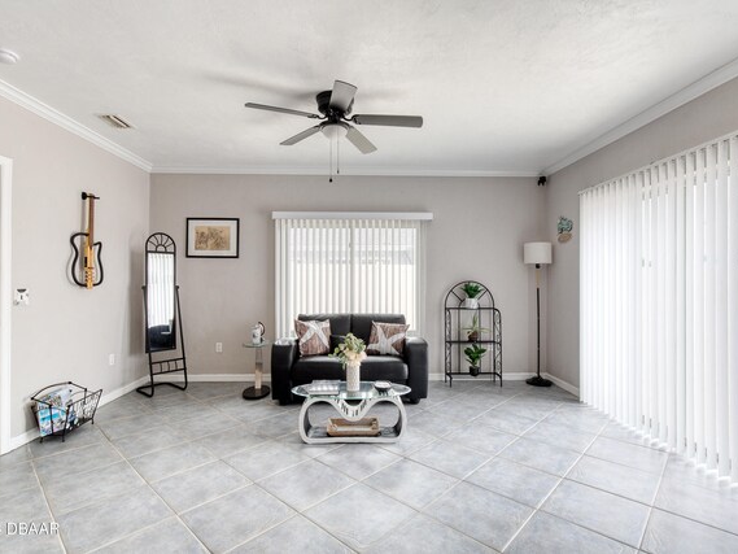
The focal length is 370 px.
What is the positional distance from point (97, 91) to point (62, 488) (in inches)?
108

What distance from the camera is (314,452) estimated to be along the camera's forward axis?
280cm

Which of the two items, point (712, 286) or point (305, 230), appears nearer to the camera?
point (712, 286)

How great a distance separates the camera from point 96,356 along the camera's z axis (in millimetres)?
3761

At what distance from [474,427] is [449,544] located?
1.53m

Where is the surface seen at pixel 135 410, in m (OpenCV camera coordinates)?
(-2.31, 1.32, 3.66)

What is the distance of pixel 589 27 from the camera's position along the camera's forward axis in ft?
6.71

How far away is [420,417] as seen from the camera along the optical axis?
3.52 meters

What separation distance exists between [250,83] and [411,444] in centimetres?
297

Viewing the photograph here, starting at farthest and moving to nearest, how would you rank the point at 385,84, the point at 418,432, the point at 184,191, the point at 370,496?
the point at 184,191, the point at 418,432, the point at 385,84, the point at 370,496

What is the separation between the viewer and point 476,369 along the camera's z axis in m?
4.63

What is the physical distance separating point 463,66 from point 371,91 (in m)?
0.69

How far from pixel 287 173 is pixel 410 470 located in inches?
146

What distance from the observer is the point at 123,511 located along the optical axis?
2.07 meters

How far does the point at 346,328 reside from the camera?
178 inches

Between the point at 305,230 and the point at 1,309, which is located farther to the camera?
the point at 305,230

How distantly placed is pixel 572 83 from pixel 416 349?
2.71 metres

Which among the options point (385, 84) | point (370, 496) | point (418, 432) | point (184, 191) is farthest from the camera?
point (184, 191)

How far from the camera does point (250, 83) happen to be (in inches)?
104

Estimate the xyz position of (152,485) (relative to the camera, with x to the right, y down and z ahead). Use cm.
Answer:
(-137, 132, 234)

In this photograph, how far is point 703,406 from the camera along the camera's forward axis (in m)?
2.55

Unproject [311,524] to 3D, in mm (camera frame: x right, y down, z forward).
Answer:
(-302, 1317, 1963)
